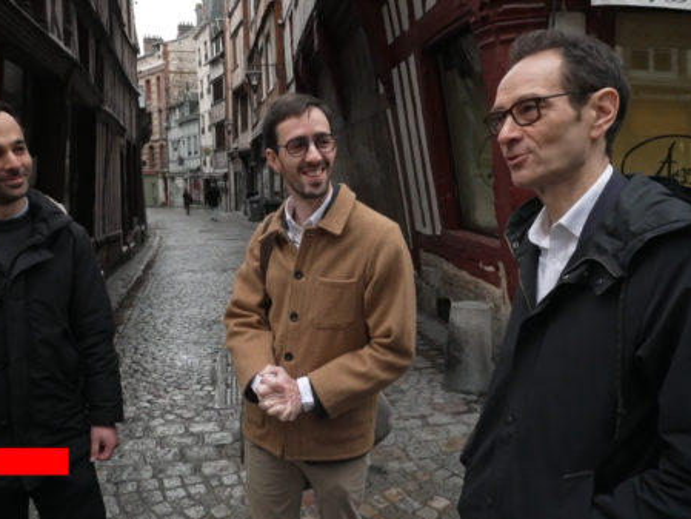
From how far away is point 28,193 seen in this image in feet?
6.86

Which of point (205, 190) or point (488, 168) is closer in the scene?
point (488, 168)

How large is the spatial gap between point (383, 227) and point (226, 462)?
2.34 metres

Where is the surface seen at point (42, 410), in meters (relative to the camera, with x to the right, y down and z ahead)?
(-1.00, 0.50, 2.00)

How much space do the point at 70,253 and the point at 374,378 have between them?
1.13m

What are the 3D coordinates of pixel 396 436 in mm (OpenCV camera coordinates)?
(333, 1170, 4109)

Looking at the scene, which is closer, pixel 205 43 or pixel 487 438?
pixel 487 438

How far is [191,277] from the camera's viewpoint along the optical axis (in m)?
11.1

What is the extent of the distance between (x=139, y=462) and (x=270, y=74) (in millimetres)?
20128

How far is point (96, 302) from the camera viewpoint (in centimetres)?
215

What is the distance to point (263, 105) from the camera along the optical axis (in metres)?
24.0

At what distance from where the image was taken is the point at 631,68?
17.3 ft

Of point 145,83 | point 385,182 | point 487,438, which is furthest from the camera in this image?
point 145,83

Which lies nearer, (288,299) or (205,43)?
(288,299)

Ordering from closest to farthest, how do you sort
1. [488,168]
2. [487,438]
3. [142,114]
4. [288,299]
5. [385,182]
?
[487,438] → [288,299] → [488,168] → [385,182] → [142,114]

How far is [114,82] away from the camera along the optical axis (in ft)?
41.1

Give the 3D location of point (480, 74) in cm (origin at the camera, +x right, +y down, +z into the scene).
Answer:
(130, -178, 601)

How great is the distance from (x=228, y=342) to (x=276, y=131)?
73cm

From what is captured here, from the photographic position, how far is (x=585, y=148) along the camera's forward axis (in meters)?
1.34

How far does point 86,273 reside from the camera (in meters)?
2.14

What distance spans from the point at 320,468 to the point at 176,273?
10174 mm

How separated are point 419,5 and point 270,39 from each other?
16.2m

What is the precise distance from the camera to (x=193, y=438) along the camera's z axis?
13.5 ft
